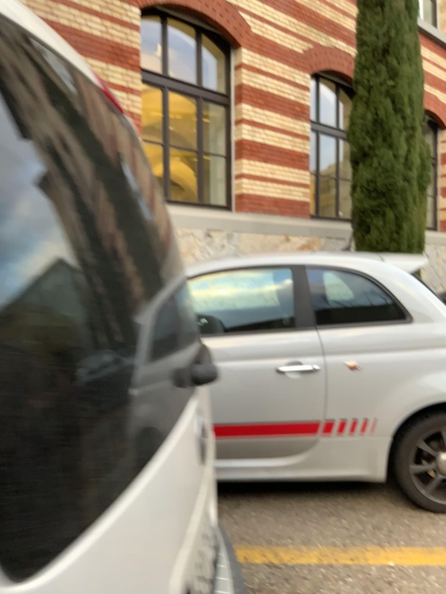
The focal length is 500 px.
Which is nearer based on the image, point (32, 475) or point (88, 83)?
point (32, 475)

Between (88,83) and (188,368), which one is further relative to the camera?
(188,368)

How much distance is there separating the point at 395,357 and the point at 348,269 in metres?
0.57

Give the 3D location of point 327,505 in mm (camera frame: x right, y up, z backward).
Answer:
(586, -1198, -2777)

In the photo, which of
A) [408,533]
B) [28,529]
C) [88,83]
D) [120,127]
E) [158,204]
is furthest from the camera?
[408,533]

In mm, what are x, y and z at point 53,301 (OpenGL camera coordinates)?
(-169, -11, -501)

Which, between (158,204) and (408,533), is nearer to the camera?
(158,204)

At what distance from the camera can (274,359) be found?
2.75m

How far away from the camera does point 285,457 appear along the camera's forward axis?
2779mm

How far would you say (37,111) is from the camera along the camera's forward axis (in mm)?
560

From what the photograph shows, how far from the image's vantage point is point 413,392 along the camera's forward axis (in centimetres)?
270

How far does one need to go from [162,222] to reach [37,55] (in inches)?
16.2

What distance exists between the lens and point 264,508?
2.77m

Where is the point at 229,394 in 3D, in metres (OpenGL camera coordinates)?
(0.04, -0.57, -2.73)

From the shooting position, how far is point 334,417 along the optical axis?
2.74 meters

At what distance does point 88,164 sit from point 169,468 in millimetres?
467

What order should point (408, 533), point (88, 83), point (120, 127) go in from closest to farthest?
point (88, 83)
point (120, 127)
point (408, 533)

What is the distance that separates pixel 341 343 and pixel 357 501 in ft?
2.98

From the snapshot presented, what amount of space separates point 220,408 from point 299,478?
60 centimetres

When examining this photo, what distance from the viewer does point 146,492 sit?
0.64 meters

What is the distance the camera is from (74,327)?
19.7 inches

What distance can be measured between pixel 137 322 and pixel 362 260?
2.53 meters

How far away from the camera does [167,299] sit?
2.93ft
